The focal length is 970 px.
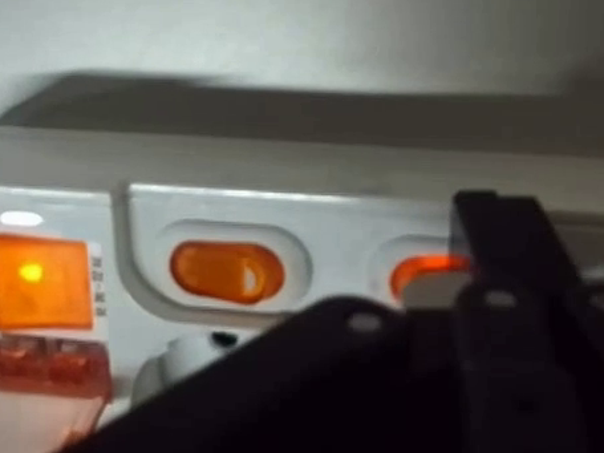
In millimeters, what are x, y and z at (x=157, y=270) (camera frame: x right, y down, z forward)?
(-27, 8, 187)

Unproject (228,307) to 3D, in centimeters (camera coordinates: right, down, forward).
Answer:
(-1.4, 1.5, 18.6)

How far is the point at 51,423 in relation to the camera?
19.0 cm

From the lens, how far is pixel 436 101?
8.09 inches

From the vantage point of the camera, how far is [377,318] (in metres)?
0.122

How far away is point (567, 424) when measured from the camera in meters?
0.096

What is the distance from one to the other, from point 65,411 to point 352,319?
91 millimetres

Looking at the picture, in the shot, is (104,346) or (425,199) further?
(104,346)

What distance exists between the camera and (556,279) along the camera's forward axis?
137 millimetres

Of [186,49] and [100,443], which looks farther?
[186,49]

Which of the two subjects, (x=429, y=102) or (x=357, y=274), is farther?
(x=429, y=102)

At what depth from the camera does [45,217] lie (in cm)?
18.5

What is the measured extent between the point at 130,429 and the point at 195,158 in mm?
94

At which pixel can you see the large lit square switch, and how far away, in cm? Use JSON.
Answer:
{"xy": [36, 284], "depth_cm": 19.2}

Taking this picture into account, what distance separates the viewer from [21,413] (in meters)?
0.191

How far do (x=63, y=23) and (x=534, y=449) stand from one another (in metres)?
0.157

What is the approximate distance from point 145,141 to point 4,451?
2.55 inches

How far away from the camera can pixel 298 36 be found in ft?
0.673
